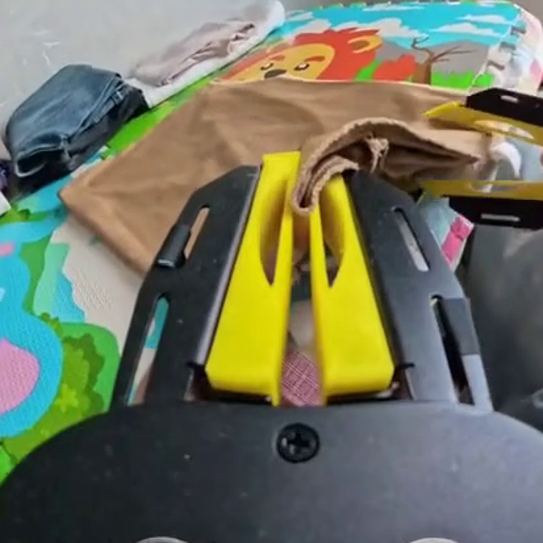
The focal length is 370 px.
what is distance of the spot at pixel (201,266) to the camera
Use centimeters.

8.7 centimeters

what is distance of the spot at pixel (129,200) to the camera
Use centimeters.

58.7 centimeters

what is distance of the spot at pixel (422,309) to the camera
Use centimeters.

7.6 centimeters

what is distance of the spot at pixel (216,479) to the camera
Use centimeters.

5.4 centimeters

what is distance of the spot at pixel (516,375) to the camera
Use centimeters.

46.3 centimeters

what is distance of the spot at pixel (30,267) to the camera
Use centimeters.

56.8 centimeters

